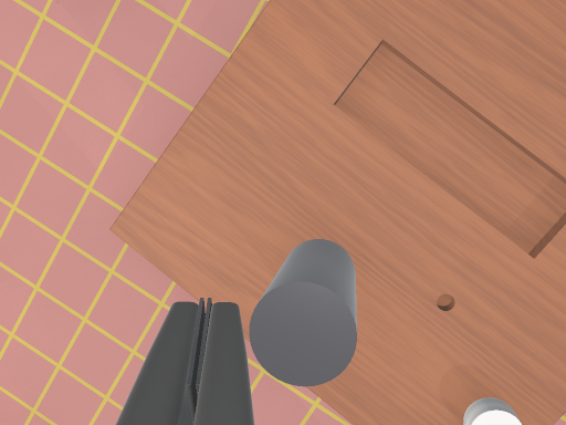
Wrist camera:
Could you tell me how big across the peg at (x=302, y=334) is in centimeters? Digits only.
2.3
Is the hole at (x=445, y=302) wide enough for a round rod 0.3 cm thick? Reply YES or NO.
YES
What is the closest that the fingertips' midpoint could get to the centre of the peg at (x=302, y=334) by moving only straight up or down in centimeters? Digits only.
1.7
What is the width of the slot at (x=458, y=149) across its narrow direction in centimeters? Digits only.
2.4
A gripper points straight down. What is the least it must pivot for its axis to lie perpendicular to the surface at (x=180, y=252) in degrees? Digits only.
0
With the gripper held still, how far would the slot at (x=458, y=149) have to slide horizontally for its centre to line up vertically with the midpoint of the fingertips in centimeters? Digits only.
6.5
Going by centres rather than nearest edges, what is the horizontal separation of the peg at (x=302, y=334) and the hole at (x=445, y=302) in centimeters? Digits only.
4.0
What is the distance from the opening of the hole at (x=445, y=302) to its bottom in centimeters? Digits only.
0.5
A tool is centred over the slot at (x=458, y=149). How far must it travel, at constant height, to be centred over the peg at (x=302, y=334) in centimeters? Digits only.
5.8
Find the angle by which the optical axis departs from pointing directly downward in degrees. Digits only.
10
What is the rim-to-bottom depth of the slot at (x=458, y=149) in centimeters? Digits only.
0.6
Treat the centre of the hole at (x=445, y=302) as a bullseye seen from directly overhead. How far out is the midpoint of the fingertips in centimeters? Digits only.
5.7
